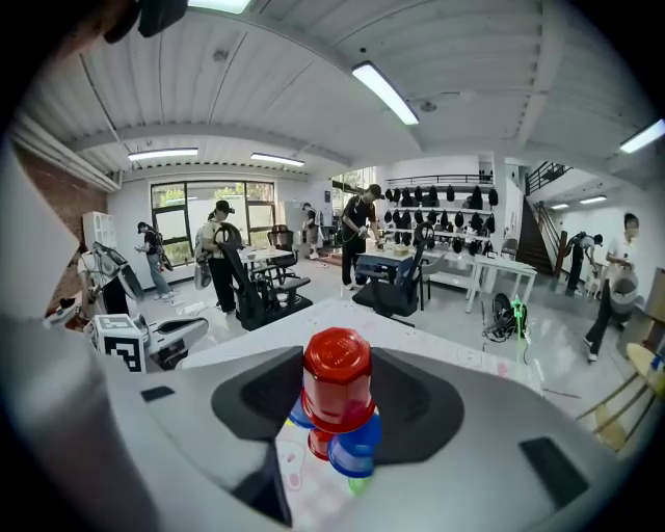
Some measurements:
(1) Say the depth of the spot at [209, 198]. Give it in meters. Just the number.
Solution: 3.31
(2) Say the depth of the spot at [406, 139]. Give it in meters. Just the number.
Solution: 2.42
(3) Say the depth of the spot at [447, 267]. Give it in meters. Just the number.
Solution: 3.09
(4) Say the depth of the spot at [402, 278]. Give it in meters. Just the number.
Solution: 2.03
